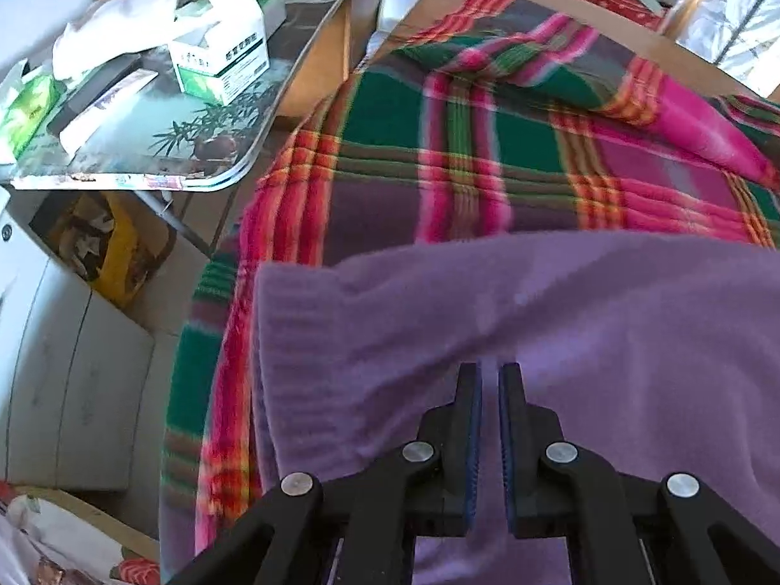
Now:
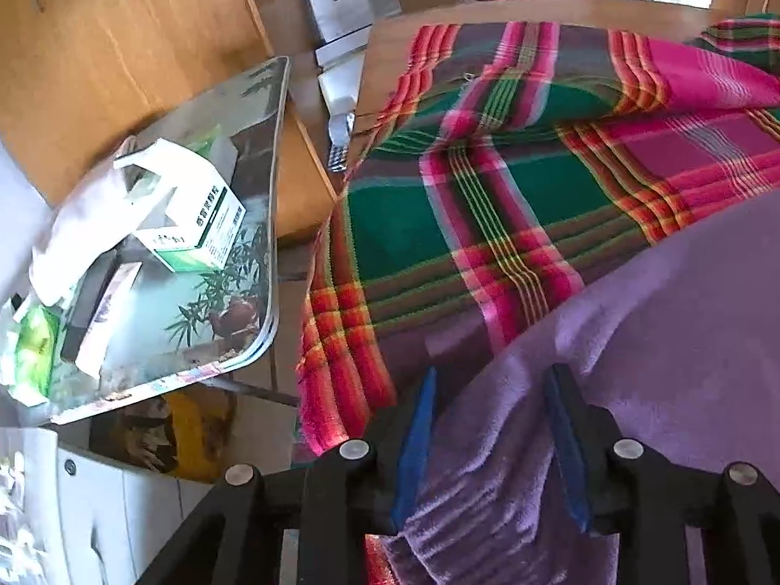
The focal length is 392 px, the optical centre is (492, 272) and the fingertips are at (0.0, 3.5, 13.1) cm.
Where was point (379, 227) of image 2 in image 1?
[374, 106]
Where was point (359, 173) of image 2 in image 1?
[381, 60]
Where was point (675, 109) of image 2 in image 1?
[657, 135]
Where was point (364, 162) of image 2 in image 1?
[388, 55]
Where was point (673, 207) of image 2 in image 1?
[612, 199]
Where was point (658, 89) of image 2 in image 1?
[649, 111]
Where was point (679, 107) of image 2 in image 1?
[661, 135]
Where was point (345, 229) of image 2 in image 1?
[348, 96]
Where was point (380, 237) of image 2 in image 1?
[371, 114]
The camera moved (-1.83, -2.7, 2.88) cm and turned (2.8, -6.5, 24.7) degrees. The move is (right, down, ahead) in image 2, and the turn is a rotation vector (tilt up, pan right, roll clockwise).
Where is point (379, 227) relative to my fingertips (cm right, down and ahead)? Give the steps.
Match in image 1: (374, 106)
Lens distortion: too large to triangulate
Estimated depth: about 14.9 cm
Right of the camera: about -4.5 cm
Down from the camera: about -1.8 cm
Offset = (right, down, depth) - fingertips = (-4.5, -1.8, 14.9) - (0.0, 3.5, 13.1) = (-4.5, -5.3, 1.8) cm
Is that point where the fingertips would close? no
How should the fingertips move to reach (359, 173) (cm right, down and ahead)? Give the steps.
Match in image 1: (381, 60)
Lens distortion: too large to triangulate
Estimated depth: about 14.9 cm
Right of the camera: about -5.4 cm
Down from the camera: about -4.0 cm
Offset = (right, down, depth) - fingertips = (-5.4, -4.0, 14.9) - (0.0, 3.5, 13.1) = (-5.4, -7.5, 1.8) cm
Is that point where the fingertips would close? no
